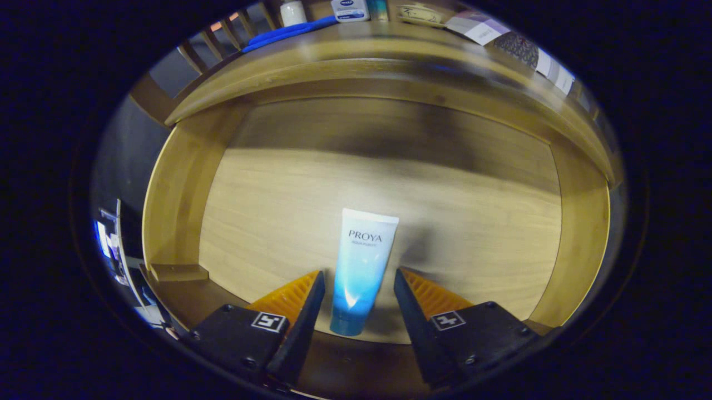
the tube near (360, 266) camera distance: 140 mm.
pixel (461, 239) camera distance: 153 mm.
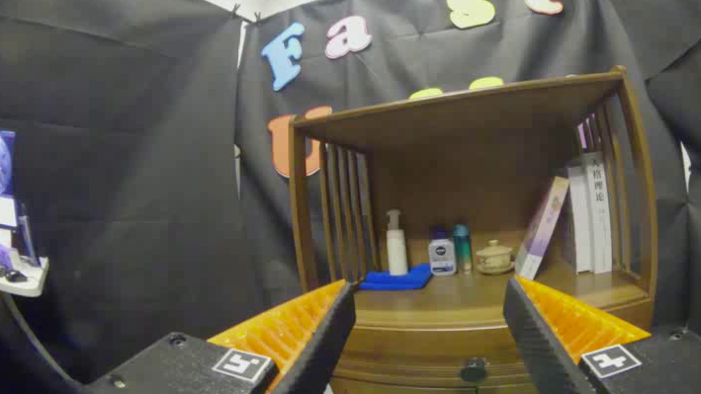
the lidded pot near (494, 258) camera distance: 634 mm.
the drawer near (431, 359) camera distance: 415 mm.
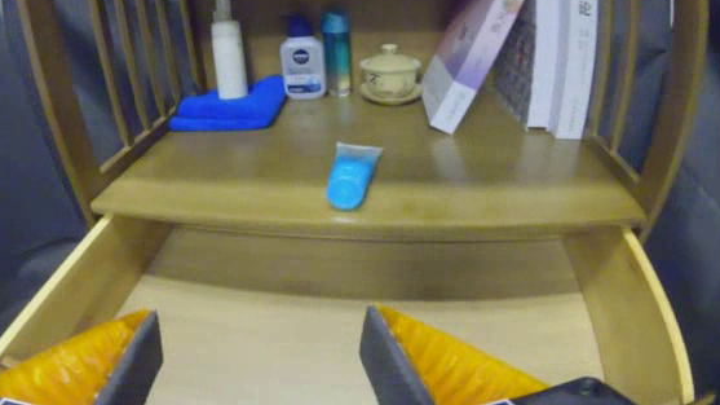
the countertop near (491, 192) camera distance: 362 mm.
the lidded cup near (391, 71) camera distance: 513 mm.
